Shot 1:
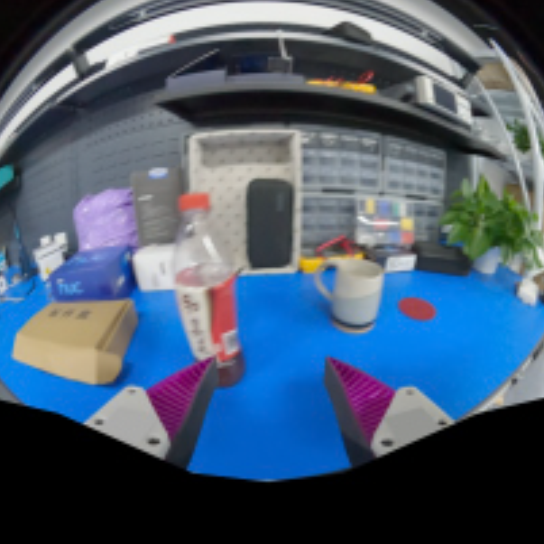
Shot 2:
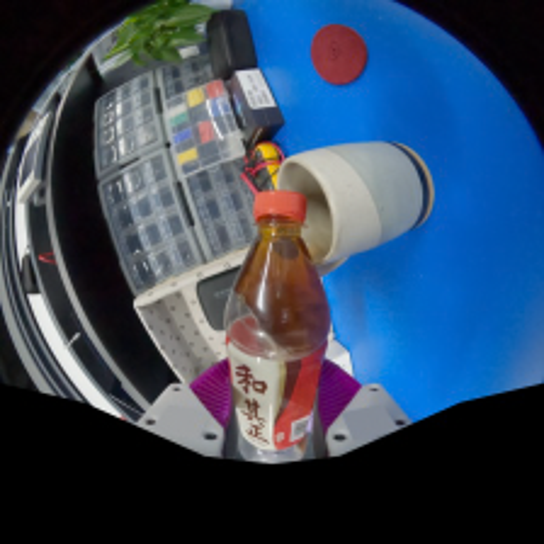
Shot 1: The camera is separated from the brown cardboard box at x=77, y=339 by 24 centimeters.
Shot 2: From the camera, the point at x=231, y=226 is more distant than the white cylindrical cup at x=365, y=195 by 32 centimeters.
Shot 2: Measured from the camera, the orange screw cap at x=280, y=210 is 10 centimeters away.
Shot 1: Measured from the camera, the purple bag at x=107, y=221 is 51 centimeters away.
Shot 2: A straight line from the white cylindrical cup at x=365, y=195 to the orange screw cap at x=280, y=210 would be 5 centimeters long.
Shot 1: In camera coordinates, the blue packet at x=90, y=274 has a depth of 38 centimeters.
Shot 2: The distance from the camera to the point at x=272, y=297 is 9 centimeters.
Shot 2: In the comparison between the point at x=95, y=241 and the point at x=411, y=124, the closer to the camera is the point at x=411, y=124.
